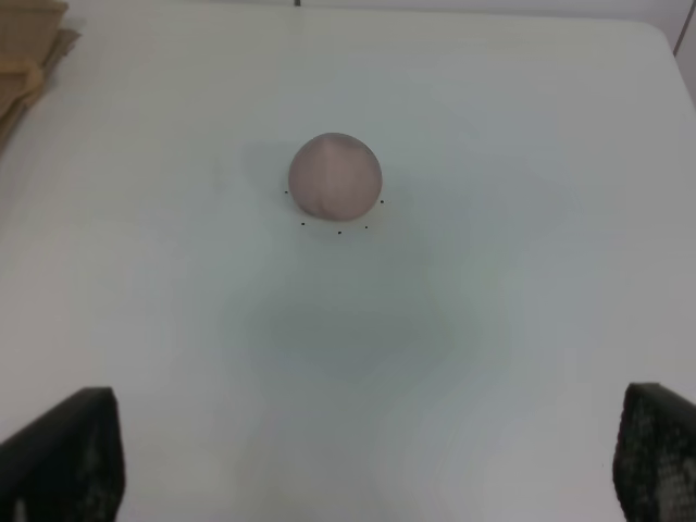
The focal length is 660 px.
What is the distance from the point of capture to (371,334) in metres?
0.44

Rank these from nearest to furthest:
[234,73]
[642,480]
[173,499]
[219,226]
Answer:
[642,480] → [173,499] → [219,226] → [234,73]

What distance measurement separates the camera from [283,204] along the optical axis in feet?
1.69

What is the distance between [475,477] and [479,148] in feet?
0.96

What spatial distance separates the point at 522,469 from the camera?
1.258ft

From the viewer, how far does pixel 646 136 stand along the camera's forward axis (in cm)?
58.5

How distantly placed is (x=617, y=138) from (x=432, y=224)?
7.89 inches

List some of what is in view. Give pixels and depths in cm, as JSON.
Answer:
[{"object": "bag", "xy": [27, 49], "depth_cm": 57.7}]

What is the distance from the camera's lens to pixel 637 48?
2.221ft

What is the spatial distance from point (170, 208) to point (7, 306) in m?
0.13

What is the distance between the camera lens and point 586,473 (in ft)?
1.26

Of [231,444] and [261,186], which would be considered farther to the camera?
[261,186]

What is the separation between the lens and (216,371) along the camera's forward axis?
0.42 meters

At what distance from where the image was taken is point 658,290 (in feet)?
1.55

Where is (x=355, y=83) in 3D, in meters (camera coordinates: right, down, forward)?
(0.004, -0.168, 0.622)

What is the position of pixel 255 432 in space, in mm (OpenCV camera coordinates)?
(-56, 100, 392)

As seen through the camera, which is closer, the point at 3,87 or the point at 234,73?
the point at 3,87

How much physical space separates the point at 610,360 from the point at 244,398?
0.24 metres
